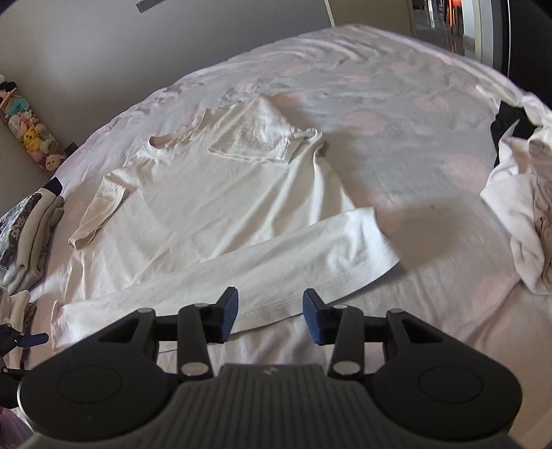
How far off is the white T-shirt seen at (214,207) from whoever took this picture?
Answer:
~36.1 centimetres
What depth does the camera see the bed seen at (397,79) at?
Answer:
~43.3 centimetres
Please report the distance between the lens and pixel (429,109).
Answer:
~35.2 centimetres
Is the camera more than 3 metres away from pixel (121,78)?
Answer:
no
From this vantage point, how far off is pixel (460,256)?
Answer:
~20.9 centimetres
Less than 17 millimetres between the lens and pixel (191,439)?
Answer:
no
